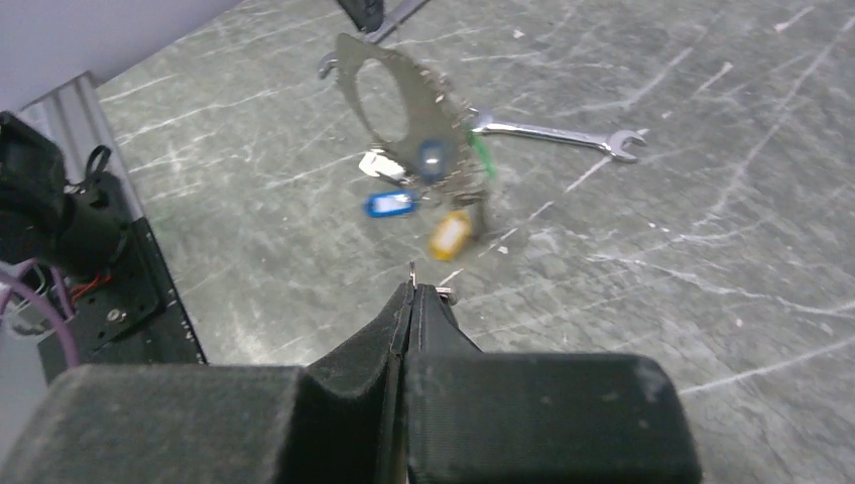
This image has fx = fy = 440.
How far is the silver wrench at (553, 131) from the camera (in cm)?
40.5
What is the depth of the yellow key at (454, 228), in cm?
36.9
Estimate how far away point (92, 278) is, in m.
0.405
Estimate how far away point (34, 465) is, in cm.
2.9
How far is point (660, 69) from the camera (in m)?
0.423
